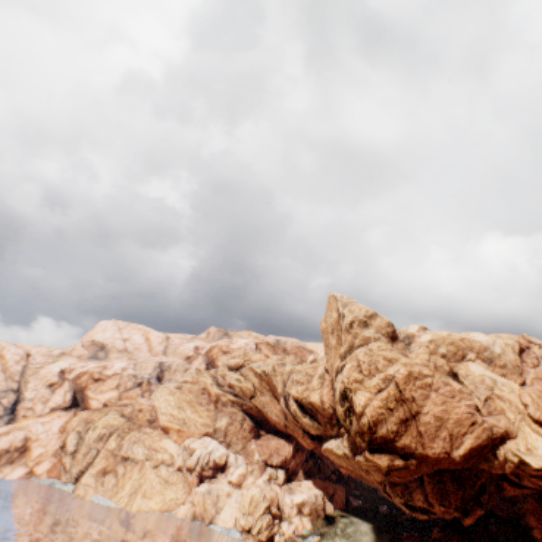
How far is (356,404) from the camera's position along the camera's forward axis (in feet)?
219

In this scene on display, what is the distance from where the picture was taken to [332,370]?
76.6m

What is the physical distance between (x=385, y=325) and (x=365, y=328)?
3.79 metres

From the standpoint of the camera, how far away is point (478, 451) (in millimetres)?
64516

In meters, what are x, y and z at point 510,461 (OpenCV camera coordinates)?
(35.47, 28.60, 65.15)

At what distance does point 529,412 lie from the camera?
6797 cm

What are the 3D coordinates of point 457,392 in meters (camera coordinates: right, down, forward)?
(27.54, 18.33, 65.55)

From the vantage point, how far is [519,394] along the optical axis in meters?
72.4

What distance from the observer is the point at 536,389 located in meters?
71.0

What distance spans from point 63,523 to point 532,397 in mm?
77575

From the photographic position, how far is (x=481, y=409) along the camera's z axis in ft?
217

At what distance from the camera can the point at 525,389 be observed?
72.0 meters

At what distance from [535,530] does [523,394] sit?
23.3m

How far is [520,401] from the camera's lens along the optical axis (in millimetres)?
70495

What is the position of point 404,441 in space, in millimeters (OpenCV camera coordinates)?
(19211, 24500, 64107)

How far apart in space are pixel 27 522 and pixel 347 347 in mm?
56910
